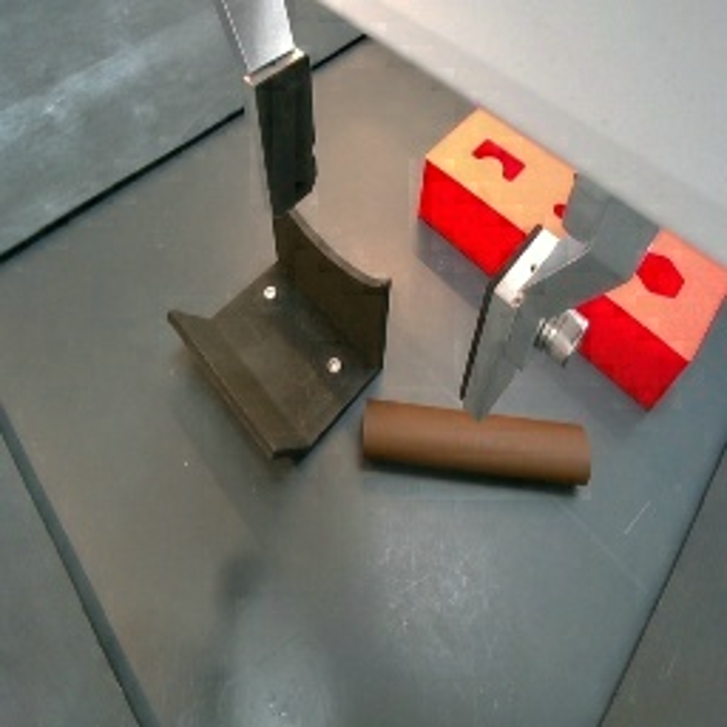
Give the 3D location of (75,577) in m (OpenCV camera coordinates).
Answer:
(-0.174, 0.100, 0.273)

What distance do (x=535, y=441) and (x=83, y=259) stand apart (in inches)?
15.26

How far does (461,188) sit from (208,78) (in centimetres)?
28.7

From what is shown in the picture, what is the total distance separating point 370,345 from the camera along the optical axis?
328 mm

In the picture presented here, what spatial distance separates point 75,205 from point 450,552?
40.2 centimetres

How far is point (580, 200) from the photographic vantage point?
0.091 meters

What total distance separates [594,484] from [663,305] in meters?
0.107

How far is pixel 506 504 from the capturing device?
11.74 inches

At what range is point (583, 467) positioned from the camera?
0.287 m

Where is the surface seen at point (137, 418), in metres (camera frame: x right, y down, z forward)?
(-0.159, 0.030, 0.322)

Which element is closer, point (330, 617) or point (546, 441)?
point (330, 617)

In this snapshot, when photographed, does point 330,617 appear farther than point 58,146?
No

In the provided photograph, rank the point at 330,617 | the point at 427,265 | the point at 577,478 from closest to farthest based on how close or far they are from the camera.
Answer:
1. the point at 330,617
2. the point at 577,478
3. the point at 427,265

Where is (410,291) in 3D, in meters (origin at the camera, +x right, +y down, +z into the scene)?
(0.047, -0.046, 0.380)

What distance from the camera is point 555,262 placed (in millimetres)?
100

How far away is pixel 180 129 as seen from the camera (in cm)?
45.4

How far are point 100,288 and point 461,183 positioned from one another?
1.022 ft

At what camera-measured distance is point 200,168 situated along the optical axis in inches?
17.56

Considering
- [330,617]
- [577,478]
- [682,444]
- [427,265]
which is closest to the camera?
[330,617]

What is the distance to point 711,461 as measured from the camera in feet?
1.030

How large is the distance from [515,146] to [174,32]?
349 mm

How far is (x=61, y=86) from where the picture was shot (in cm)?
40.2

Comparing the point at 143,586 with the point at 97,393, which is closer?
the point at 143,586
